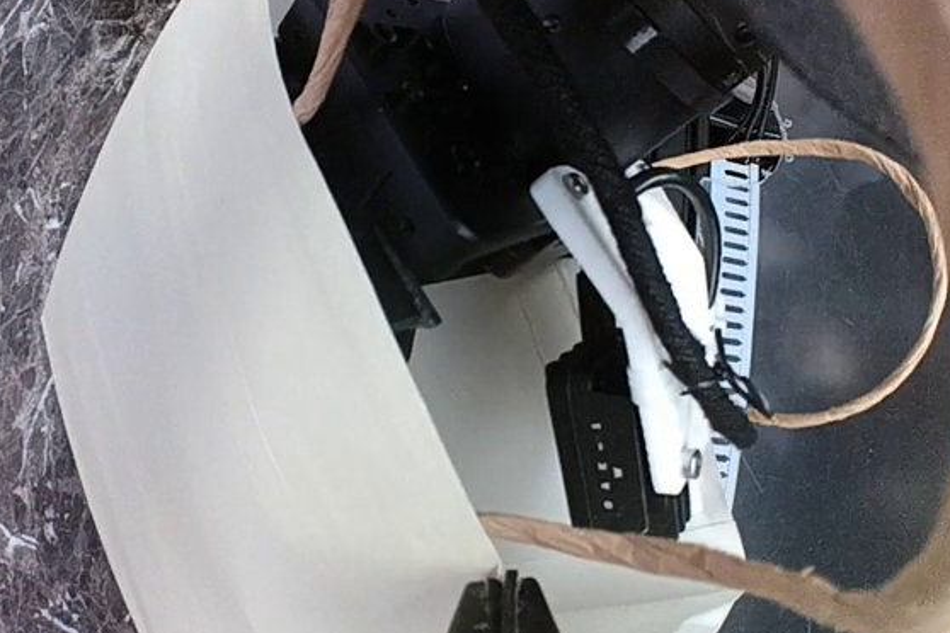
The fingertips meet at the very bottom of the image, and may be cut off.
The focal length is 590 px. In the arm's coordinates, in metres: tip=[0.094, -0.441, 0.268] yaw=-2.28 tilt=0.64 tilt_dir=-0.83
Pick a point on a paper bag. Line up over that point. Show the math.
Paper bag: pixel (286, 519)
Where the gripper would land: (461, 476)
Offset right in the picture ≈ -0.044 m
Offset up in the picture ≈ 0.010 m, after correcting for the viewing angle (in raw pixels, the point is below the landing spot)
Picture right, in the arm's axes = (cos(yaw), sin(yaw)) = (cos(-2.28), sin(-2.28)) = (-0.651, -0.759)
Picture up, in the arm's axes = (-sin(yaw), cos(yaw)) = (0.759, -0.651)
Move = offset right × picture right + offset up × picture up = -0.044 × (-0.651, -0.759) + 0.010 × (0.759, -0.651) = (0.036, 0.027) m
New position = tip + move = (0.094, -0.441) + (0.036, 0.027) = (0.130, -0.414) m
Length of the move = √(0.036² + 0.027²) = 0.045 m
Lined up to begin with (within 0.02 m)? 0.045 ≥ 0.02, so no
